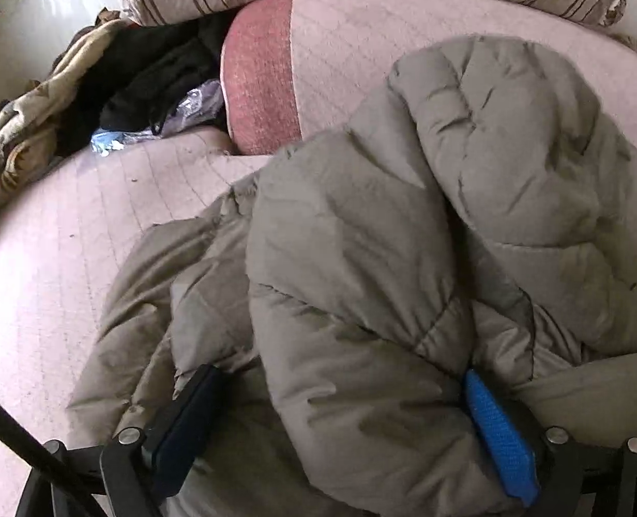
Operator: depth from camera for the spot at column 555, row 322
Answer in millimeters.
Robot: 90 mm
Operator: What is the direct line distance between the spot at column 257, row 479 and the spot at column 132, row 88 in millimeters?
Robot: 541 mm
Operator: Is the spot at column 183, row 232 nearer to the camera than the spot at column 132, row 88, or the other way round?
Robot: the spot at column 183, row 232
